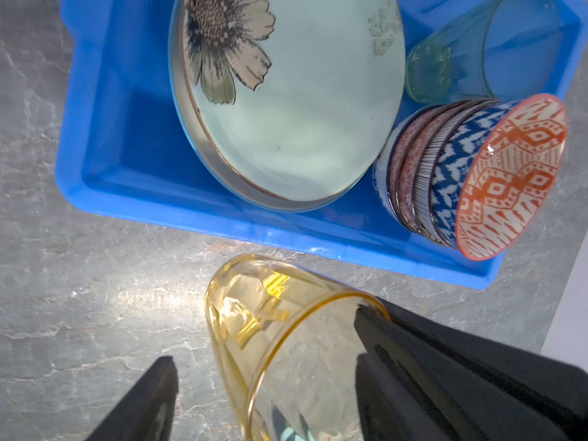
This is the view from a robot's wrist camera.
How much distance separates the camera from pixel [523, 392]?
0.104 m.
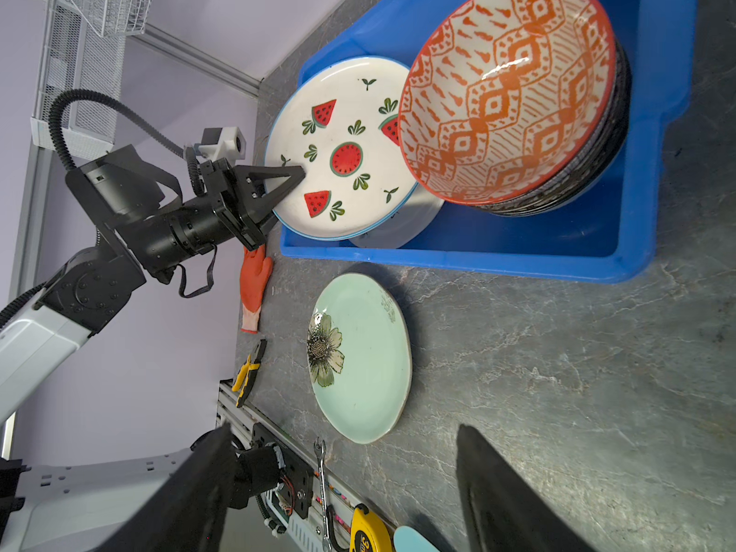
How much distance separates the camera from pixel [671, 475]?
0.221 m.
